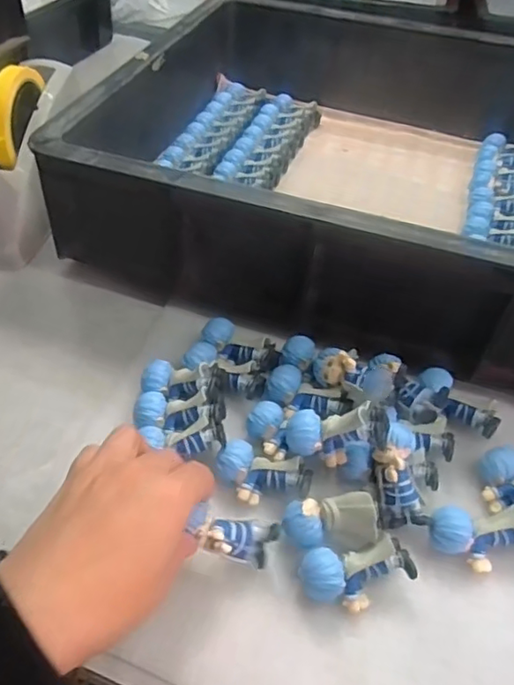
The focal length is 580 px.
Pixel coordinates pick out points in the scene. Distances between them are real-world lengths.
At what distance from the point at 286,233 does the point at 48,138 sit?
0.19 m

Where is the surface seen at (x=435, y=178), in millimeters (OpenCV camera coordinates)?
(198, -183, 652)

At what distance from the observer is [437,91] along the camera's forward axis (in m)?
0.67

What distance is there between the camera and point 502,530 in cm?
35.4

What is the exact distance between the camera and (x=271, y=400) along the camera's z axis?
41.7cm

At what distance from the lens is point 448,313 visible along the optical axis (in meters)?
0.43

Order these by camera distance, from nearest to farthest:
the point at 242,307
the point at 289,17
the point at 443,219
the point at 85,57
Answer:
the point at 242,307
the point at 443,219
the point at 289,17
the point at 85,57

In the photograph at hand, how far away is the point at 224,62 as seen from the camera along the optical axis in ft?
2.29

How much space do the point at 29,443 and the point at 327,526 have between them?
20.9 cm

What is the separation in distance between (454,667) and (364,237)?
0.26m

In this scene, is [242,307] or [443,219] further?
[443,219]

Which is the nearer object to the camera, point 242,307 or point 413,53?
point 242,307

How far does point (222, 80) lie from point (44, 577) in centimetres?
63.8

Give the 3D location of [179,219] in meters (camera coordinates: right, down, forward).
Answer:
(-0.059, -0.093, 0.435)

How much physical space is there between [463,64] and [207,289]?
410 mm

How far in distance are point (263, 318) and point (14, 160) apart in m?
0.27

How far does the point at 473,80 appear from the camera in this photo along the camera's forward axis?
653mm

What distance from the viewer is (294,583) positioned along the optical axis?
0.34 m

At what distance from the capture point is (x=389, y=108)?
702 millimetres

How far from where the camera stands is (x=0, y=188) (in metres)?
0.47

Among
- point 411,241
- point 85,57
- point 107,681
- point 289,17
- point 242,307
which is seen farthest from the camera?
point 85,57

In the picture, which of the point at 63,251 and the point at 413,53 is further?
the point at 413,53

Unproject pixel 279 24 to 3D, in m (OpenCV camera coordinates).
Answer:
(0.025, -0.367, 0.663)
